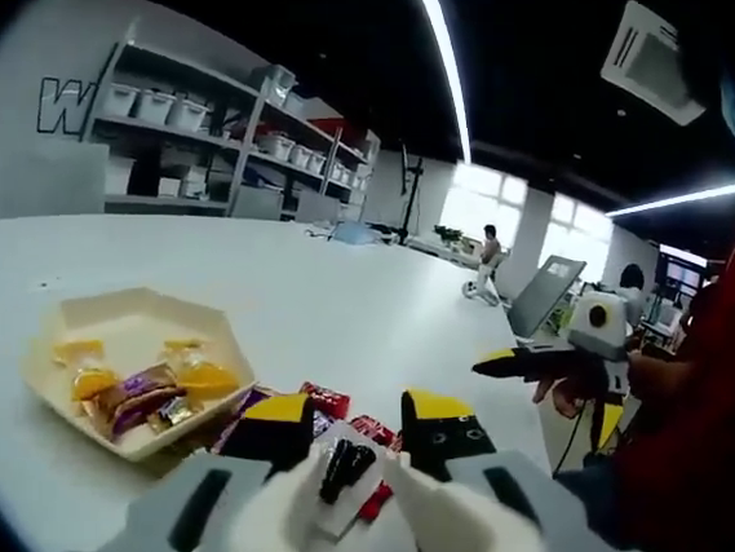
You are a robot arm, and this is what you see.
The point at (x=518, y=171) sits 184.2 in from the camera.
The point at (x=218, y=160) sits 97.6 in from the camera.
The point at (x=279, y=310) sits 15.0 in from the camera.
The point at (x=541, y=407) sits 11.0 in from the camera.
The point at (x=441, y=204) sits 214.6 in from the camera.
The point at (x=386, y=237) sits 66.5 in from the camera.
